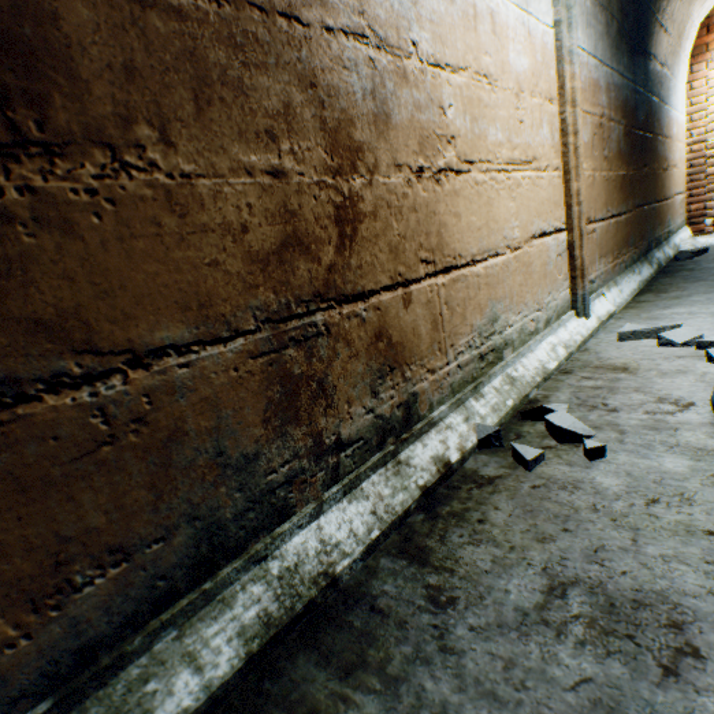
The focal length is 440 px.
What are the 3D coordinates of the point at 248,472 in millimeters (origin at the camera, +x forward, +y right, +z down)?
(924, -237, 251)

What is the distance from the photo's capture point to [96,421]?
70cm

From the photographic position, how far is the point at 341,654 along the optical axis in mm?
829

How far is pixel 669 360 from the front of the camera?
205cm

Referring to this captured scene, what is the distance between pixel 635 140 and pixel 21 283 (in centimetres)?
467

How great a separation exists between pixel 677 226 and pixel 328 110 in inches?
264

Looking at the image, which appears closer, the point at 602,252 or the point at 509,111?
the point at 509,111

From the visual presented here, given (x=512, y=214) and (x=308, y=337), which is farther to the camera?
(x=512, y=214)

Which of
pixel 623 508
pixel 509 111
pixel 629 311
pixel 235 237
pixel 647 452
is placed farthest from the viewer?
pixel 629 311

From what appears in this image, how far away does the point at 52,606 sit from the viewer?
64 cm

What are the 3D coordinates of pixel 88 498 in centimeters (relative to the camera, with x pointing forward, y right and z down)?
(68, -44, 23)

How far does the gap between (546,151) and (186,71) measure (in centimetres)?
199

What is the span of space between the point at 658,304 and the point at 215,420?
3276 mm

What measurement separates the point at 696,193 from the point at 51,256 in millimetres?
8175

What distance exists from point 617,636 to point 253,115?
4.02 feet

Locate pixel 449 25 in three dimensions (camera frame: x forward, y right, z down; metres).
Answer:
(1.55, 0.31, -1.12)

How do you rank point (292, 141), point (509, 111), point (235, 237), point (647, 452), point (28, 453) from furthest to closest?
point (509, 111) → point (647, 452) → point (292, 141) → point (235, 237) → point (28, 453)

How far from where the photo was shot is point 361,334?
121 centimetres

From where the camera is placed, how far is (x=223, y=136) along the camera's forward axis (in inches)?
34.7

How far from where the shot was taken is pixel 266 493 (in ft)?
3.15

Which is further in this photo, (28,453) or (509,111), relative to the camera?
(509,111)

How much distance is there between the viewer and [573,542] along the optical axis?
1028 mm

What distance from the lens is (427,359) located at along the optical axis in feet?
4.81
